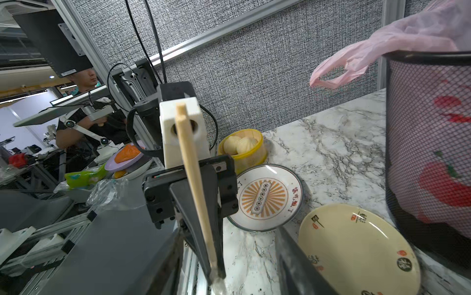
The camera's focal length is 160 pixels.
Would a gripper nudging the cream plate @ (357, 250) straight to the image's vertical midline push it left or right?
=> left
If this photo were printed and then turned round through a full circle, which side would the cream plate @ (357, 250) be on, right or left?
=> right
